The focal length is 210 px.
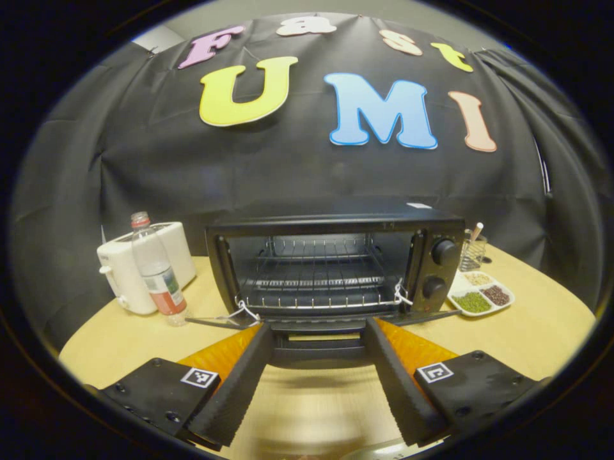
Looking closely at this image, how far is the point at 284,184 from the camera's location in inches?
21.75

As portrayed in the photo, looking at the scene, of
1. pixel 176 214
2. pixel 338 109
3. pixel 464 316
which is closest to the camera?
pixel 464 316

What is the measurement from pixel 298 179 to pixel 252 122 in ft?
0.82

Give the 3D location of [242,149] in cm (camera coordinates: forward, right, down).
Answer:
(53.4, -18.8, -26.8)

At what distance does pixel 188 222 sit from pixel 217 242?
1.415 feet

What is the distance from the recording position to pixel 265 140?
0.53m

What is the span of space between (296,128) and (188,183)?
1.251 feet

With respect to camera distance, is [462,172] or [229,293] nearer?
[229,293]

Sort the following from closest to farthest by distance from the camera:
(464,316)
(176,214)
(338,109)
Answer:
1. (464,316)
2. (338,109)
3. (176,214)

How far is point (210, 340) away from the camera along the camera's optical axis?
26.5 centimetres

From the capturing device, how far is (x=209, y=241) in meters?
0.25

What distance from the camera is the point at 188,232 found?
1.941 feet

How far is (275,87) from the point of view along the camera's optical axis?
48.9cm

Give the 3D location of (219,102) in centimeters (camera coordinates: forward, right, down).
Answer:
(49.9, -28.7, -47.3)

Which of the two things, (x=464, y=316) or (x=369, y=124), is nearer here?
(x=464, y=316)

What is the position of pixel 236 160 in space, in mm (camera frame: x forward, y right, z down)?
(541, -206, -230)

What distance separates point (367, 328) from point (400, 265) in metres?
0.18

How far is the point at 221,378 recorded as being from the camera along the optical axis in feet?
0.22

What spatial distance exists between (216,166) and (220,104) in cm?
24.9

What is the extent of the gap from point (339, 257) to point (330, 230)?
258 millimetres

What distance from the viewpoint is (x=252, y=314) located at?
0.28 meters

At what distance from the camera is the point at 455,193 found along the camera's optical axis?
52.9 cm
